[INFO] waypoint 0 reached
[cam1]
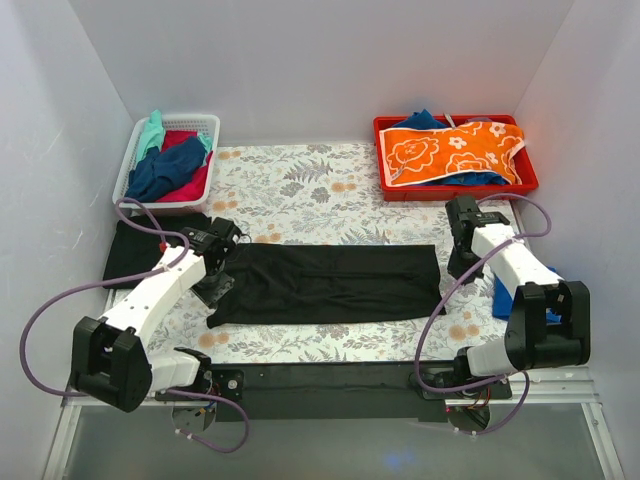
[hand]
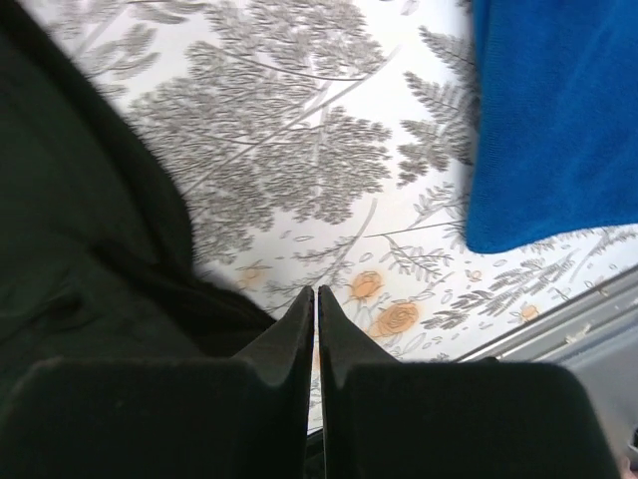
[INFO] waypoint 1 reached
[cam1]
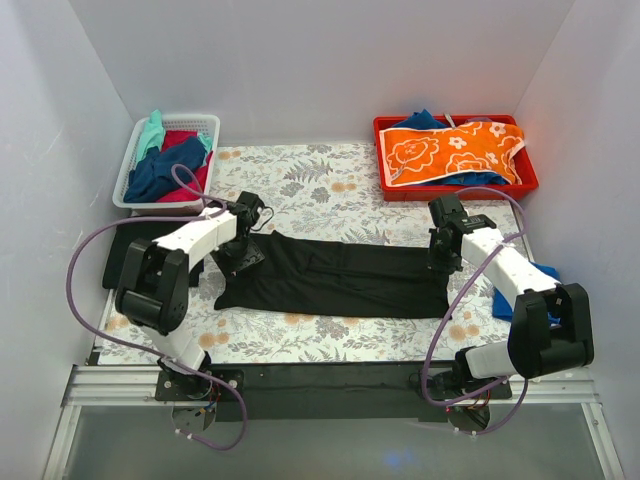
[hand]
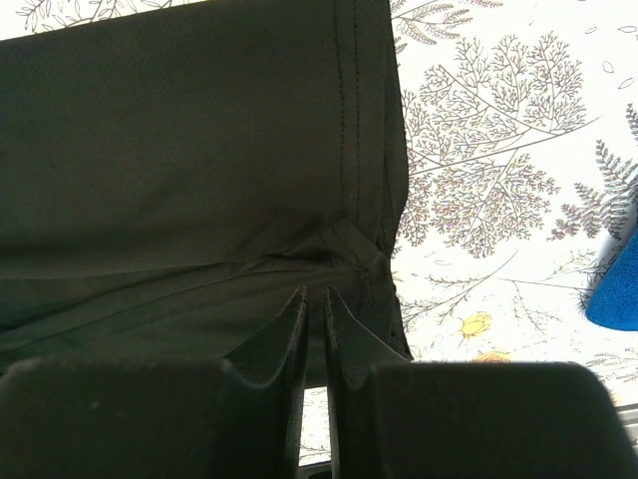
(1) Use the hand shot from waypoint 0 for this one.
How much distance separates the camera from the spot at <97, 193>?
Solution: 6.1 in.
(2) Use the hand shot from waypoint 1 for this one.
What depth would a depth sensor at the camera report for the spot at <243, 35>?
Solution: 5.9 in.
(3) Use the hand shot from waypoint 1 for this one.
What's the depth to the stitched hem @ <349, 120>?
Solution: 6.5 in.
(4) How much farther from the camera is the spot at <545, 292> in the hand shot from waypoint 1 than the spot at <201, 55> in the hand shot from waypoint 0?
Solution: 3.0 in.
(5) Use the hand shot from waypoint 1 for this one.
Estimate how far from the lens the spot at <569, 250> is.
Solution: 8.3 in.
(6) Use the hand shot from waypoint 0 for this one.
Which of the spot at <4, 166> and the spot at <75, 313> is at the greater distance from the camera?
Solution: The spot at <75, 313>.
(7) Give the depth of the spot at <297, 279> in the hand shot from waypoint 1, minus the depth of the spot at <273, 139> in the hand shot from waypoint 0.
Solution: 1.2 in.
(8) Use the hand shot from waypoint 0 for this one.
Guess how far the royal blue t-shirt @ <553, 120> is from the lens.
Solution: 7.0 in.
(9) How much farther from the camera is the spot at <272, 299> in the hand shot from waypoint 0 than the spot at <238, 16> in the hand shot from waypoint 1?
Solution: 2.9 in.
